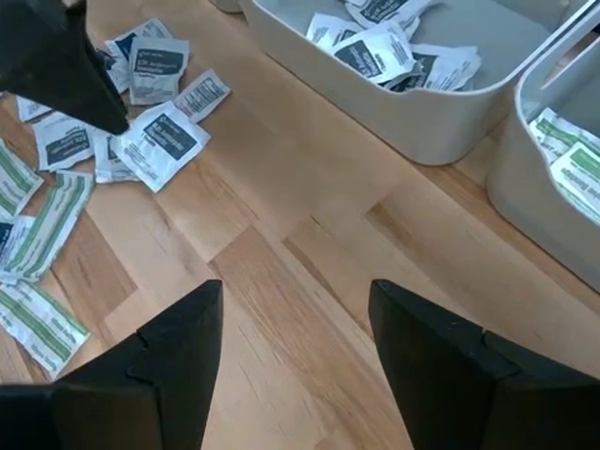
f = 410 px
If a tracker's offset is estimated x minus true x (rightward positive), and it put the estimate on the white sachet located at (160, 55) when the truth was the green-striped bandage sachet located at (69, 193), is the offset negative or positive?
Positive.

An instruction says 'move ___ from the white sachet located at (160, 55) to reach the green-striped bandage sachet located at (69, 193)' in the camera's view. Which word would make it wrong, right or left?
Right.

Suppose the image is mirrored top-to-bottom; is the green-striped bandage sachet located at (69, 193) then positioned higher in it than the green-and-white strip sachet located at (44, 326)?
No.

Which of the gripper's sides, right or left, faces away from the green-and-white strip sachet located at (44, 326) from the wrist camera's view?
Right.

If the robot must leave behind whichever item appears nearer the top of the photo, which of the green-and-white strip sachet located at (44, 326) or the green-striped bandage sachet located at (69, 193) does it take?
The green-and-white strip sachet.

